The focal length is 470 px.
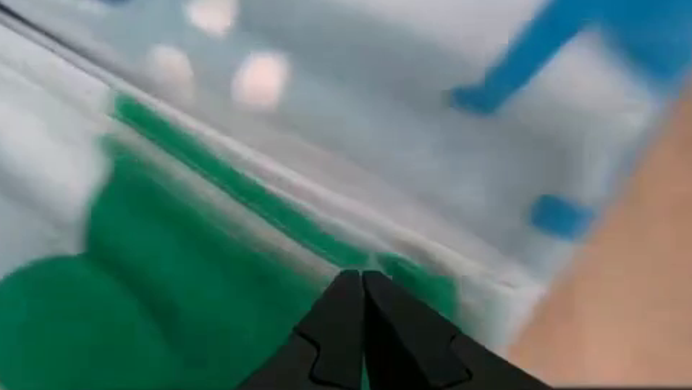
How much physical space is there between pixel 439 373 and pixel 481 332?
9.1cm

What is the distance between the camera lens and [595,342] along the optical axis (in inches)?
5.58

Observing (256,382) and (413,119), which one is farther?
(413,119)

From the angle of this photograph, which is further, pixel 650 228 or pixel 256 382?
pixel 650 228

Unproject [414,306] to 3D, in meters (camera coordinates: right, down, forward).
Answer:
(0.012, 0.020, 0.084)

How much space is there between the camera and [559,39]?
0.139 metres

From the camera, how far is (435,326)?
2.98 inches

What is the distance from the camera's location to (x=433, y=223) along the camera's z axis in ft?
0.489

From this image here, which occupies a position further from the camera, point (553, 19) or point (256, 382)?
point (553, 19)

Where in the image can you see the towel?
[149,284]

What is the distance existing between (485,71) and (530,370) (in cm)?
9.2

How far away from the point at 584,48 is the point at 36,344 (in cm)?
20.5

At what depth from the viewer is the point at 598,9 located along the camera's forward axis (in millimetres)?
137

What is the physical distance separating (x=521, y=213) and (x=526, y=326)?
0.035 metres

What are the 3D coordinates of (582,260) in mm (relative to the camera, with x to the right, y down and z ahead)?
(70, 20, 143)

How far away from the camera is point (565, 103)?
14.1 cm

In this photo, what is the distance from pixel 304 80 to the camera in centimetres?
15.2

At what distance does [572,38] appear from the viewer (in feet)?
0.455
